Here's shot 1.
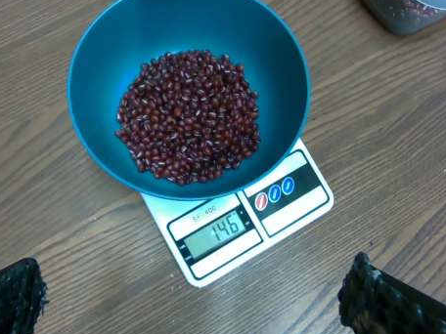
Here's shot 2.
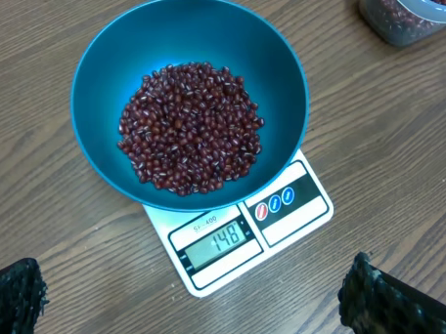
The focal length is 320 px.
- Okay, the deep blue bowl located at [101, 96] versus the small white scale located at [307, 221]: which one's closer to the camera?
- The deep blue bowl.
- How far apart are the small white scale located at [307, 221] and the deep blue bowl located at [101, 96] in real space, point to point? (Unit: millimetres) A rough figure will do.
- 209 mm.
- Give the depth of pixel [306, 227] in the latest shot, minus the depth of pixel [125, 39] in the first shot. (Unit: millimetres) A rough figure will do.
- 41 mm.
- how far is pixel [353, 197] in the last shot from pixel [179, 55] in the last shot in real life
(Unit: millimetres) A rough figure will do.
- 215 mm.
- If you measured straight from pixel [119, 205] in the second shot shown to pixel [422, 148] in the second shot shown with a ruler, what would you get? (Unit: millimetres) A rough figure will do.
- 313 mm.
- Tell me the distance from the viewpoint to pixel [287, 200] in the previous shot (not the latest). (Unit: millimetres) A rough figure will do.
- 292 mm.
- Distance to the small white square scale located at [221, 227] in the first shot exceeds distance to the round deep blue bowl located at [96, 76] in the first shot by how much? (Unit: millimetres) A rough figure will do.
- 40 mm.
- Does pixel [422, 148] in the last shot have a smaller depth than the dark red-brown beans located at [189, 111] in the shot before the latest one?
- No.
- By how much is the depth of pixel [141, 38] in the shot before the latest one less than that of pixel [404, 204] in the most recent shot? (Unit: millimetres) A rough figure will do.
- 61 mm.
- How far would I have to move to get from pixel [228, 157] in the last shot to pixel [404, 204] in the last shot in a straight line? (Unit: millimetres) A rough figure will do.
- 188 mm.
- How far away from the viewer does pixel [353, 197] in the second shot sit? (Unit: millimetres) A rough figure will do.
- 322 mm.
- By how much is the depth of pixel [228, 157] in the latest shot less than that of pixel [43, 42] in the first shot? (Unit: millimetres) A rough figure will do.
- 58 mm.
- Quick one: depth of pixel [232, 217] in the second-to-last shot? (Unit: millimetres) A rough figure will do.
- 282 mm.
